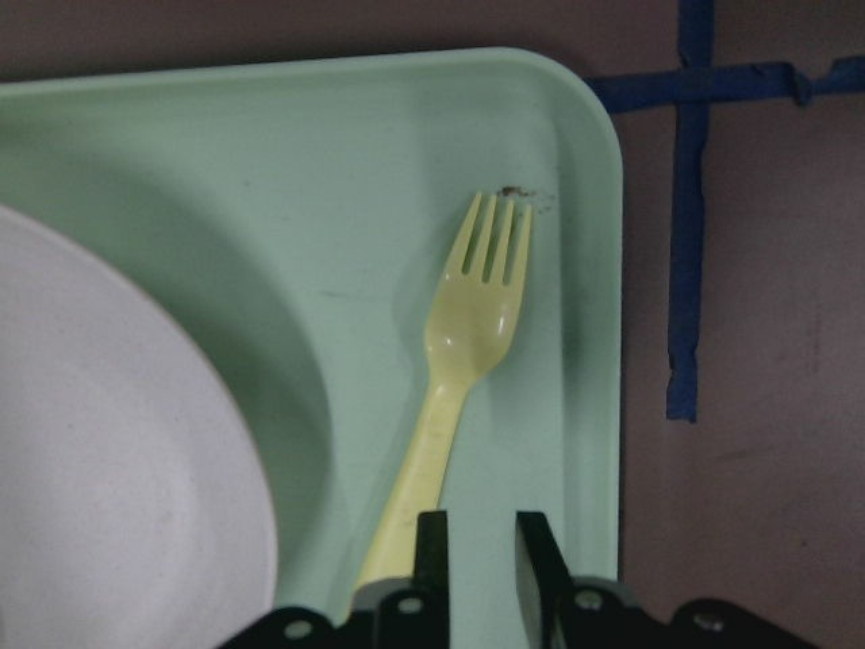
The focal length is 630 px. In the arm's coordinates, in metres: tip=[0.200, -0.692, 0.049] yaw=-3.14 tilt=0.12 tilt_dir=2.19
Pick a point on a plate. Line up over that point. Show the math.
Plate: at (139, 540)
Going straight down, the gripper lands at: (463, 476)
Error right in the picture ~ -0.103 m
Error up in the picture ~ -0.015 m
Picture right, in the arm's axes = (cos(yaw), sin(yaw)) = (cos(-3.14), sin(-3.14)) = (-1.000, -0.002)
Picture up, in the arm's axes = (-sin(yaw), cos(yaw)) = (0.002, -1.000)
Move = error right * picture right + error up * picture up = -0.103 * (-1.000, -0.002) + (-0.015) * (0.002, -1.000) = (0.103, 0.015) m
Goal = tip + move = (0.200, -0.692) + (0.103, 0.015) = (0.303, -0.677) m
Length of the move = sqrt(0.103**2 + 0.015**2) = 0.104 m
Lined up before the move (within 0.02 m)? 0.104 >= 0.02, so no
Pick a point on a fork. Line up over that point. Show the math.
Fork: at (479, 294)
Going straight down, the gripper lands at: (463, 476)
Error right in the picture ~ 0.004 m
Error up in the picture ~ 0.061 m
Picture right, in the arm's axes = (cos(yaw), sin(yaw)) = (cos(-3.14), sin(-3.14)) = (-1.000, -0.002)
Picture up, in the arm's axes = (-sin(yaw), cos(yaw)) = (0.002, -1.000)
Move = error right * picture right + error up * picture up = 0.004 * (-1.000, -0.002) + 0.061 * (0.002, -1.000) = (-0.004, -0.061) m
Goal = tip + move = (0.200, -0.692) + (-0.004, -0.061) = (0.196, -0.753) m
Length of the move = sqrt((-0.004)**2 + (-0.061)**2) = 0.061 m
Lined up before the move (within 0.02 m)? 0.061 >= 0.02, so no
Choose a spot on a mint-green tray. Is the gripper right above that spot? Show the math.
Mint-green tray: at (284, 202)
Going straight down, the gripper lands at: (463, 476)
Error right in the picture ~ -0.050 m
Error up in the picture ~ 0.089 m
Picture right, in the arm's axes = (cos(yaw), sin(yaw)) = (cos(-3.14), sin(-3.14)) = (-1.000, -0.002)
Picture up, in the arm's axes = (-sin(yaw), cos(yaw)) = (0.002, -1.000)
Move = error right * picture right + error up * picture up = -0.050 * (-1.000, -0.002) + 0.089 * (0.002, -1.000) = (0.050, -0.089) m
Goal = tip + move = (0.200, -0.692) + (0.050, -0.089) = (0.250, -0.781) m
Length of the move = sqrt(0.050**2 + (-0.089)**2) = 0.102 m
Lined up (within 0.02 m)? 0.102 >= 0.02, so no
